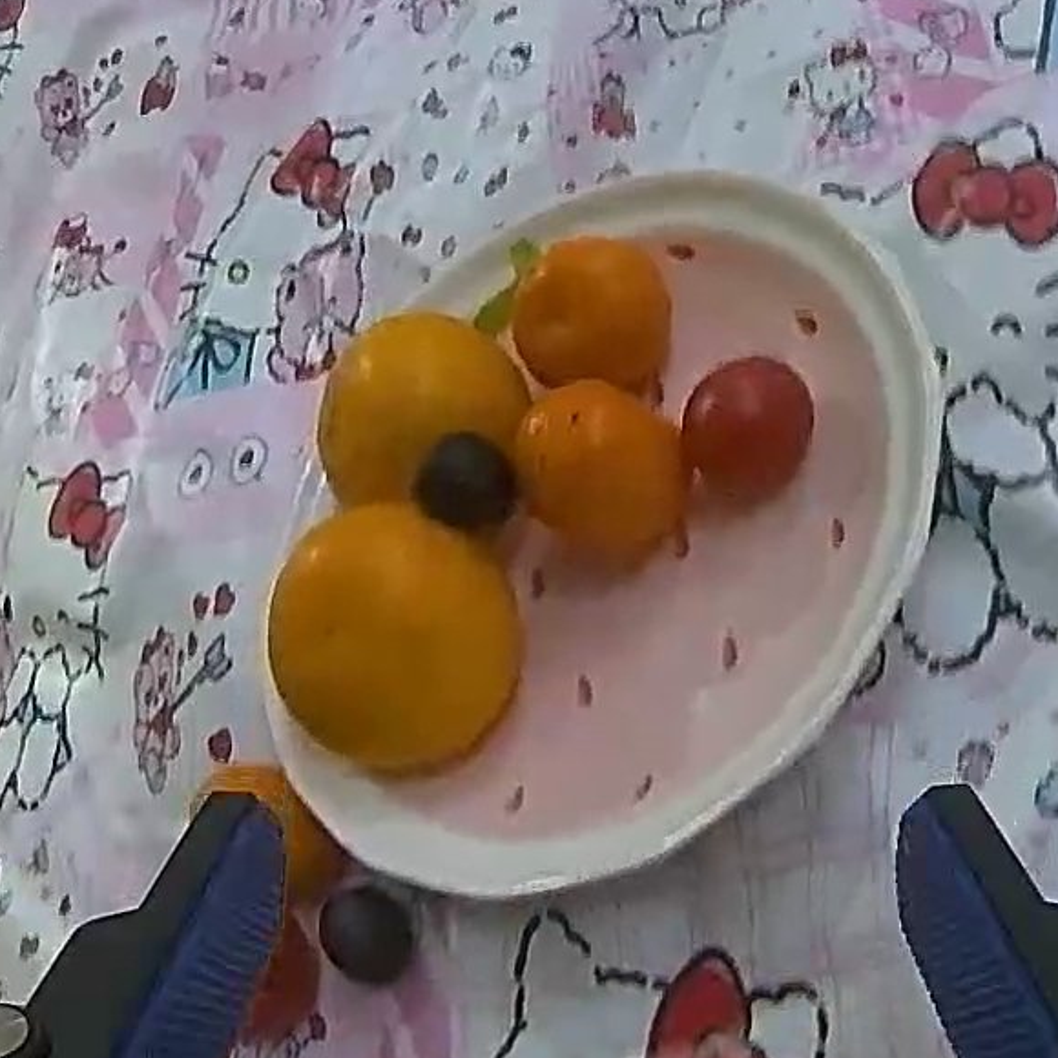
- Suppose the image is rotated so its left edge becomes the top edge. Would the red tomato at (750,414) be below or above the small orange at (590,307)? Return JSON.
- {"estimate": "below"}
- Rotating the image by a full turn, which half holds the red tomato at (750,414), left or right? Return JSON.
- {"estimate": "right"}
